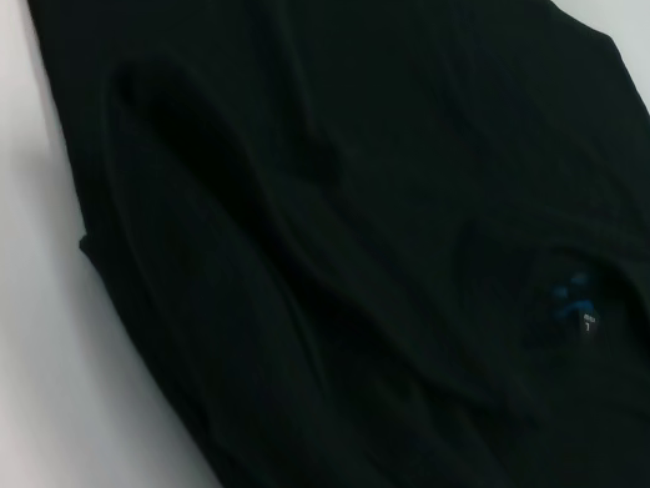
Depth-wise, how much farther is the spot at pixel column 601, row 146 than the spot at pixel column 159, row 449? 0.297 metres
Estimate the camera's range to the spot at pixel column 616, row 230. 0.439 metres
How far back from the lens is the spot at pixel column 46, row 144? 0.229 metres
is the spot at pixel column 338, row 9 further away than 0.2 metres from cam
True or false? true
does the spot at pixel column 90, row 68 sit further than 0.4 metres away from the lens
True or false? false
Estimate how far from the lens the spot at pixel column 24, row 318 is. 0.194 metres
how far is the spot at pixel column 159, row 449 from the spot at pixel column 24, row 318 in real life 0.048 metres
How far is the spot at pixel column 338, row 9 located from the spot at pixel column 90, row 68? 0.171 metres
